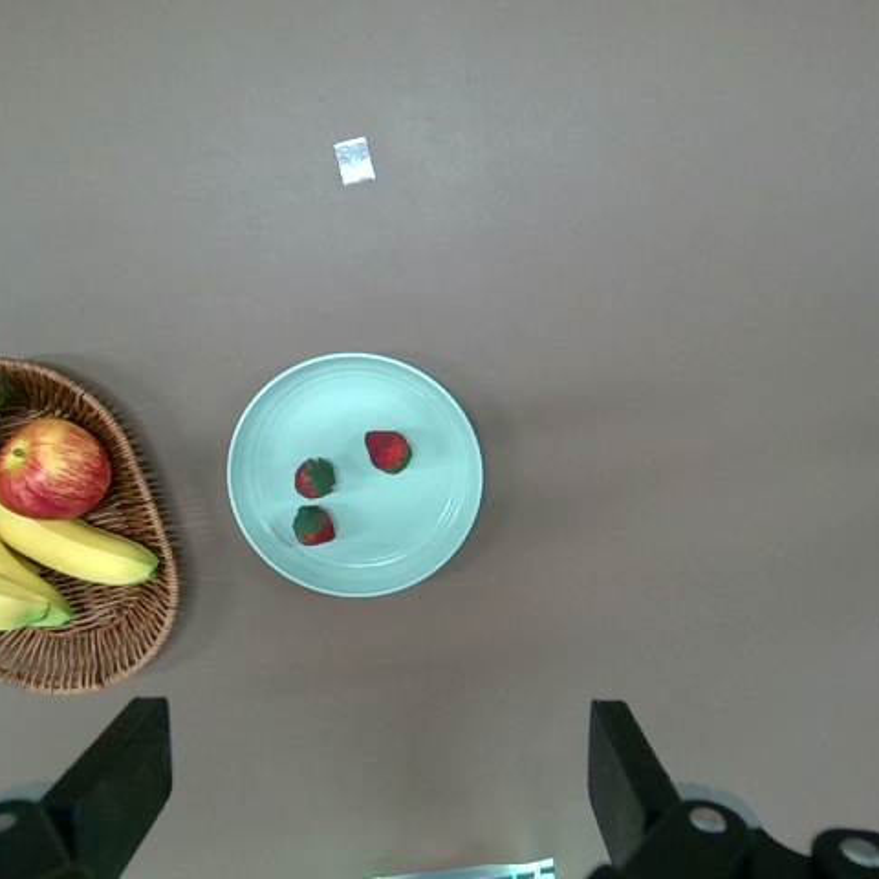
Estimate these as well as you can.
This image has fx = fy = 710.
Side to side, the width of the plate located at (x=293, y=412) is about 0.199 m.
